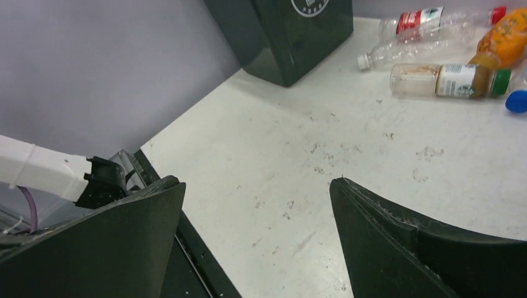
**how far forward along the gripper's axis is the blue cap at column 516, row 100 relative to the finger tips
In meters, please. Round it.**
0.22 m

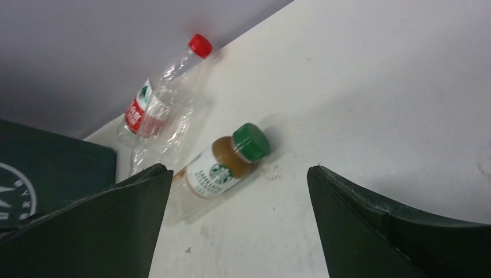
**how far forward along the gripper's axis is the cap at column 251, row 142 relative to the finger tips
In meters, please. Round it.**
0.08 m

